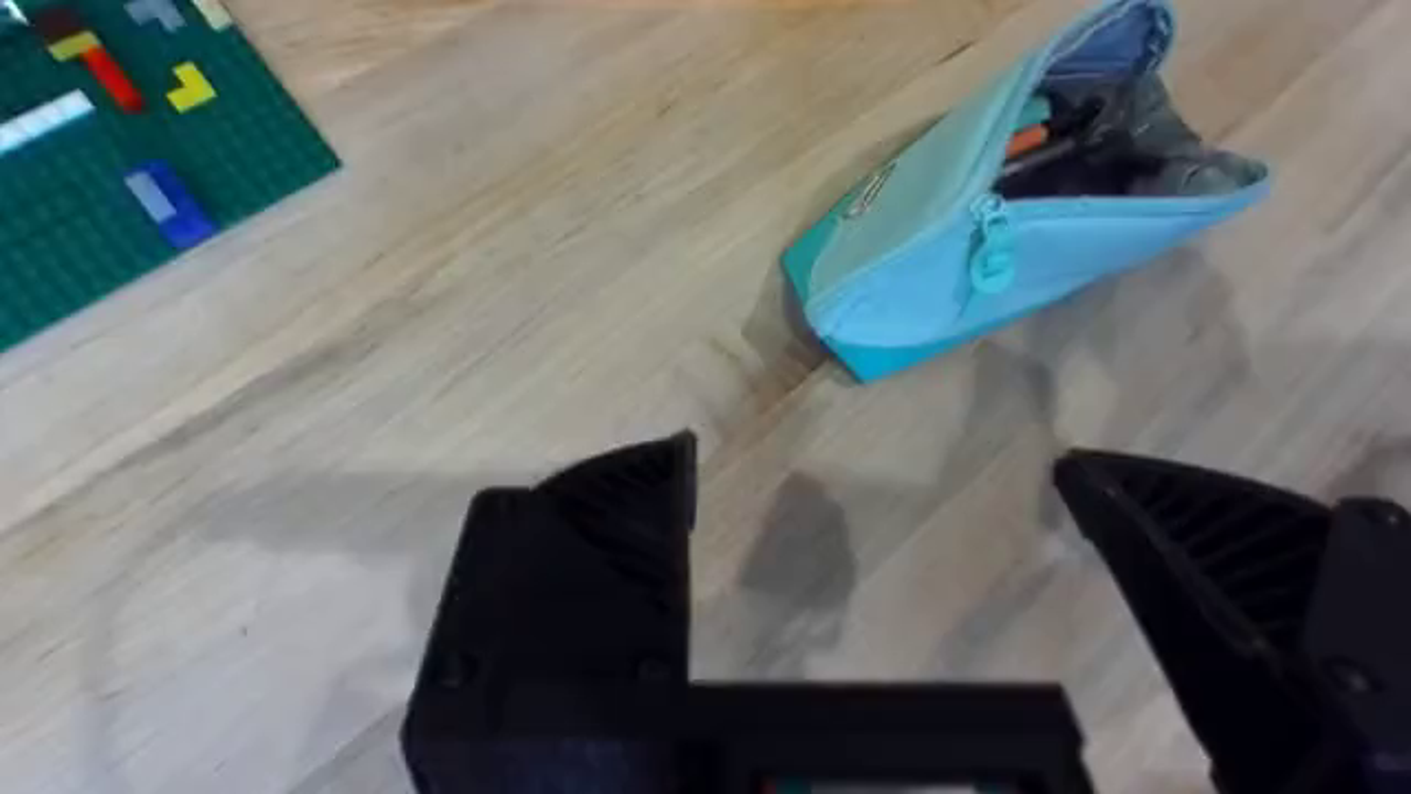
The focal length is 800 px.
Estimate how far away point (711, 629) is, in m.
0.351
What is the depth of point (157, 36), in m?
0.332
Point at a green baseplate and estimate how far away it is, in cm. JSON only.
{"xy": [243, 146], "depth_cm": 33.5}
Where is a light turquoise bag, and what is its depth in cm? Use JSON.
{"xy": [933, 261], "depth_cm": 33.3}
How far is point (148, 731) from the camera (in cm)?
28.9
